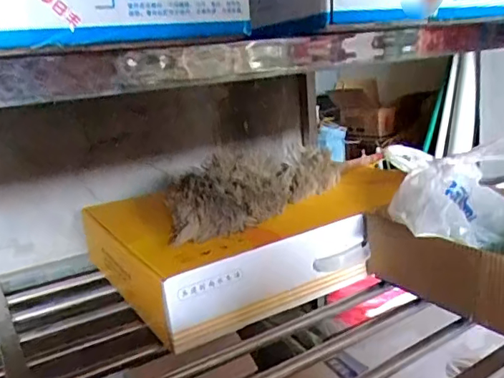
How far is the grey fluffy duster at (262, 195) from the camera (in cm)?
84.4
